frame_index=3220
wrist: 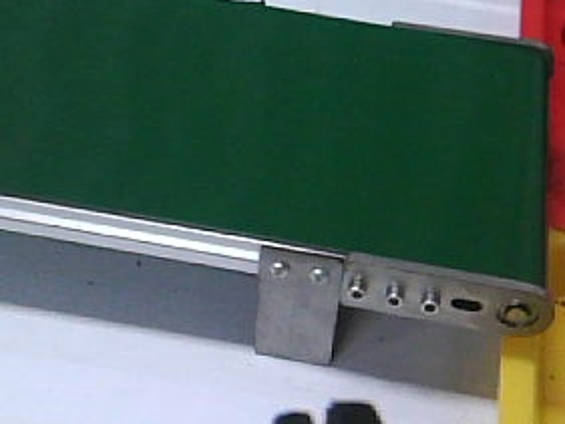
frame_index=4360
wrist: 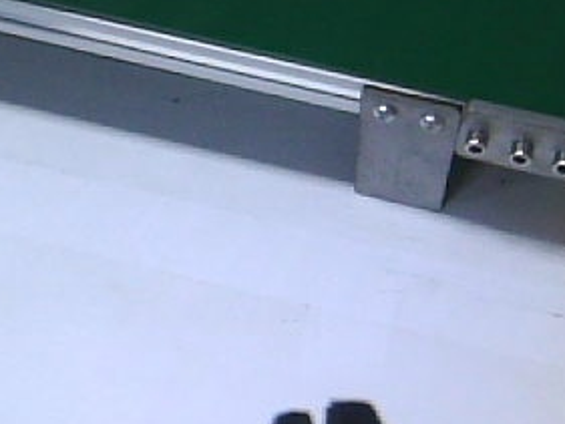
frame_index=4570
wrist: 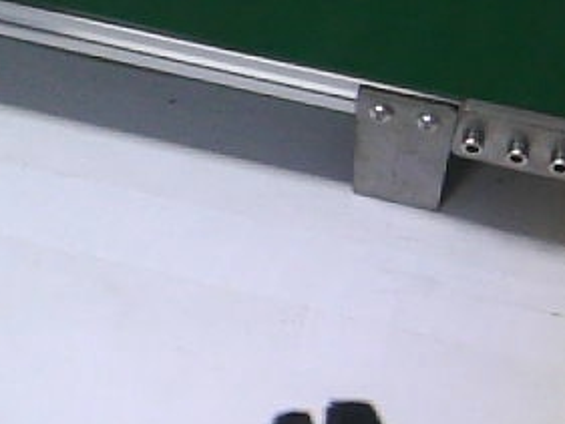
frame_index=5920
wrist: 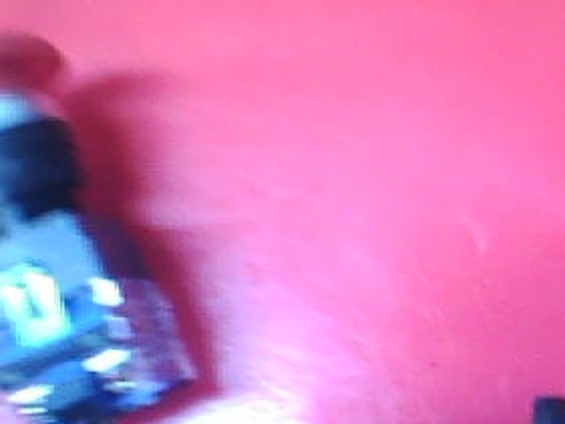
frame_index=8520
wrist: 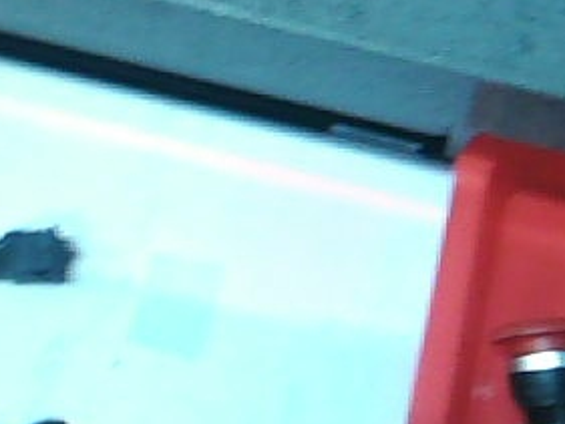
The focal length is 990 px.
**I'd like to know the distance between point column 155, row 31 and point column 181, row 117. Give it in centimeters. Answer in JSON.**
{"answer_cm": 5.9}

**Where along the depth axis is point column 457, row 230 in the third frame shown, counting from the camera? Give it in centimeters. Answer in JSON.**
{"answer_cm": 36.9}

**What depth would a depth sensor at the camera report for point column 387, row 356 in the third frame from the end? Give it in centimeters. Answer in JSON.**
{"answer_cm": 34.7}

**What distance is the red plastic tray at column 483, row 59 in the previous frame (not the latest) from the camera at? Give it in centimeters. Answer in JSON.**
{"answer_cm": 21.8}

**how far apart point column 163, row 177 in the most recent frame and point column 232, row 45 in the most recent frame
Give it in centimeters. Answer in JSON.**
{"answer_cm": 7.5}

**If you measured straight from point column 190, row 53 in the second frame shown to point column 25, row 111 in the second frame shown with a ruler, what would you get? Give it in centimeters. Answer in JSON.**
{"answer_cm": 10.2}

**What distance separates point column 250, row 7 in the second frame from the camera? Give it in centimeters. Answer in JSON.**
{"answer_cm": 33.3}

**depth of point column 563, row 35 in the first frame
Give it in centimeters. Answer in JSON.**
{"answer_cm": 55.7}

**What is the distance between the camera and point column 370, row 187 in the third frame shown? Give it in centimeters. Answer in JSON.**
{"answer_cm": 36.9}

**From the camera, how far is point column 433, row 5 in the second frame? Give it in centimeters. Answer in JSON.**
{"answer_cm": 33.1}

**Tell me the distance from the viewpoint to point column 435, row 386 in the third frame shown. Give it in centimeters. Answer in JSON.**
{"answer_cm": 34.1}

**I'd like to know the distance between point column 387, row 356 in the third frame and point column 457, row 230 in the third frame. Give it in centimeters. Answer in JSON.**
{"answer_cm": 5.7}

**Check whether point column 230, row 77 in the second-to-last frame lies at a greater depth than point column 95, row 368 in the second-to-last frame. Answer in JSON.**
{"answer": true}

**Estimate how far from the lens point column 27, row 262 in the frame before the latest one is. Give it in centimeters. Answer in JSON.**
{"answer_cm": 18.6}

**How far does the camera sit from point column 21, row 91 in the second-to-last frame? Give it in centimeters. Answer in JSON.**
{"answer_cm": 19.8}

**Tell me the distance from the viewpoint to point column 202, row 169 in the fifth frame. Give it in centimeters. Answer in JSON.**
{"answer_cm": 41.5}

